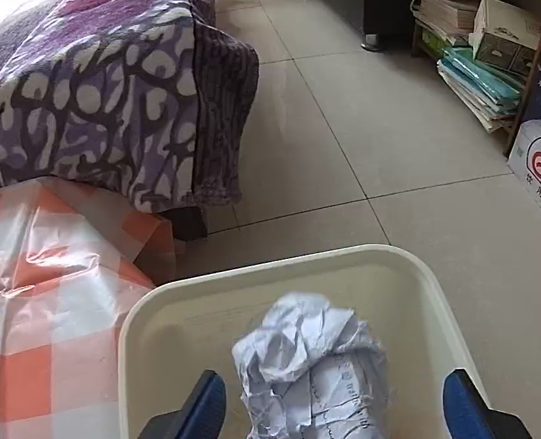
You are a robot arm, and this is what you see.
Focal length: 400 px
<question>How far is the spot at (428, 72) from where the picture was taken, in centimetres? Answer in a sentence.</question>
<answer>The distance from the camera to the spot at (428, 72) is 97.9 cm.</answer>
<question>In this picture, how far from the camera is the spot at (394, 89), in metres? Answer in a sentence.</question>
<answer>The spot at (394, 89) has a depth from the camera of 0.926 m.</answer>
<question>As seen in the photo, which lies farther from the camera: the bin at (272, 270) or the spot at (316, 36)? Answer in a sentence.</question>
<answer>Between the spot at (316, 36) and the bin at (272, 270), the one that lies farther from the camera is the spot at (316, 36).</answer>
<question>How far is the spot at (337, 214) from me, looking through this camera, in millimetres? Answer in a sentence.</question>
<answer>The estimated depth of the spot at (337, 214) from the camera is 662 mm.</answer>
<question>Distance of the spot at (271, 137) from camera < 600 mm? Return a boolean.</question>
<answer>false</answer>
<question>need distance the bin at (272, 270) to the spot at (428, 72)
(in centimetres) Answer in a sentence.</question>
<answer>The spot at (428, 72) lies at a distance from the bin at (272, 270) of about 92.1 cm.</answer>
